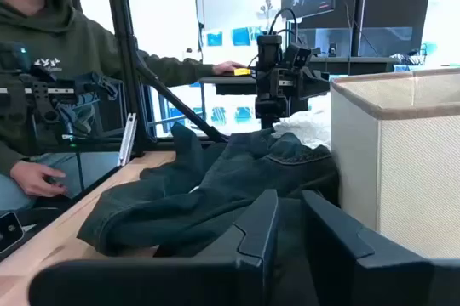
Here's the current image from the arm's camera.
Seen from the wrist camera, the box at pixel (x=432, y=126) is offset from the fingertips by 12.4cm right.
The box at pixel (x=432, y=126) lies ahead of the gripper tips, along the gripper axis, by 11.3cm.
